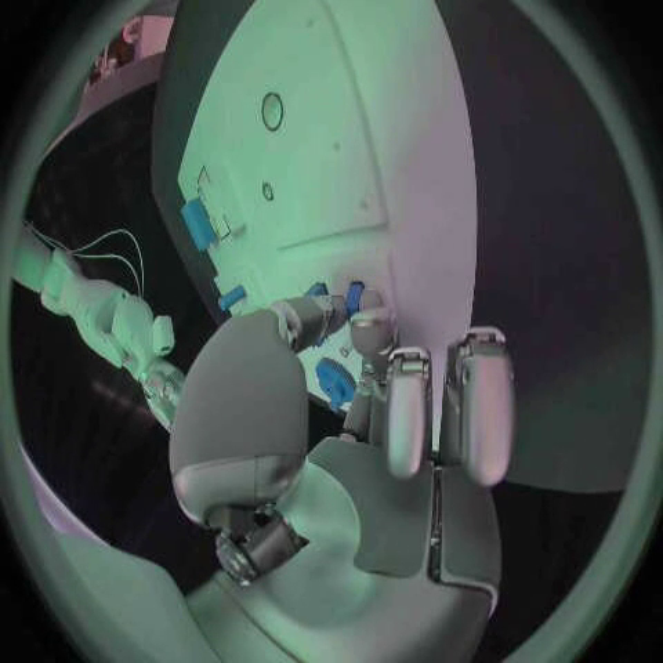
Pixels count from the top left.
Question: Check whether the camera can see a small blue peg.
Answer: Yes.

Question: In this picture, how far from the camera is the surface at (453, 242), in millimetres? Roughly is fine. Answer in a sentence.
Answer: The camera sees the surface at (453, 242) at a depth of 84 mm.

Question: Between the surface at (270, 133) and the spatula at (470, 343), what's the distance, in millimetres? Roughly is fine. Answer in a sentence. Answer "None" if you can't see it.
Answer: None

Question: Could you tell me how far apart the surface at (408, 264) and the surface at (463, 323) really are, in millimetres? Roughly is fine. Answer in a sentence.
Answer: Measured in 3D, the distance from the surface at (408, 264) to the surface at (463, 323) is 48 mm.

